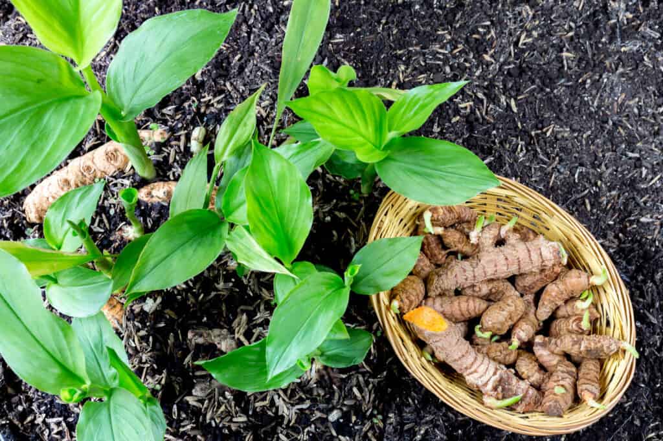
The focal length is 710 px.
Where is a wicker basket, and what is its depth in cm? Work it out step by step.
Pixel: (579, 257)
Endpoints: (390, 193), (617, 400)
Apparent size = √((617 − 390)² + (400 − 193)²) = 307 px
True size ≈ 22.6 cm
Depth = focal length × true size ÷ apparent size = 710 × 22.6 ÷ 307 = 52.3 cm
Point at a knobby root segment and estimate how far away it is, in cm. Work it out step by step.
Pixel: (81, 174)
Endpoints: (23, 209), (162, 130)
Apparent size = √((162 − 23)² + (209 − 130)²) = 160 px
True size ≈ 12.3 cm
Depth = focal length × true size ÷ apparent size = 710 × 12.3 ÷ 160 = 54.6 cm
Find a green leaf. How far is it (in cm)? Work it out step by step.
Pixel: (163, 57)
Endpoints: (110, 97), (236, 10)
Apparent size = √((236 − 110)² + (97 − 10)²) = 153 px
True size ≈ 9.4 cm
Depth = focal length × true size ÷ apparent size = 710 × 9.4 ÷ 153 = 43.6 cm
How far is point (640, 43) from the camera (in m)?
0.647
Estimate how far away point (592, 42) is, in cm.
64.4
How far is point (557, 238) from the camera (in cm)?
55.5
